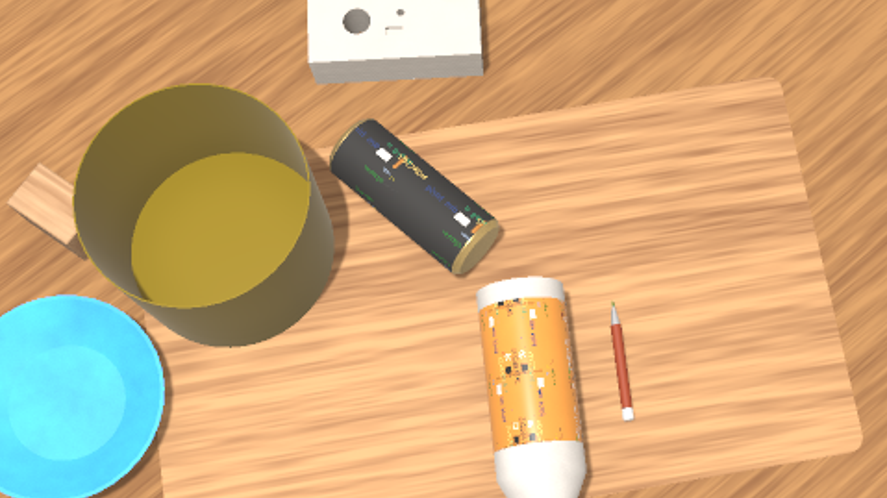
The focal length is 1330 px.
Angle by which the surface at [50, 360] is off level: 1 deg
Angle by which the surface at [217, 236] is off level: 0 deg
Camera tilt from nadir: 18 deg
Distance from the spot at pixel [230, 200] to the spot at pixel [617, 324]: 13 inches
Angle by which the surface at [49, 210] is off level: 0 deg
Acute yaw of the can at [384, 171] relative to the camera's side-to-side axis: 42 deg
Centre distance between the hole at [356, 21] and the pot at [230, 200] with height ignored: 8 inches
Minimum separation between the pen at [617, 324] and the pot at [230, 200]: 9 inches
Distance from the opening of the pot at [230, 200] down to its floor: 5 inches
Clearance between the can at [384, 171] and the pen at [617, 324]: 4 inches
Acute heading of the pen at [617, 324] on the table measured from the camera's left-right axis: 84 deg
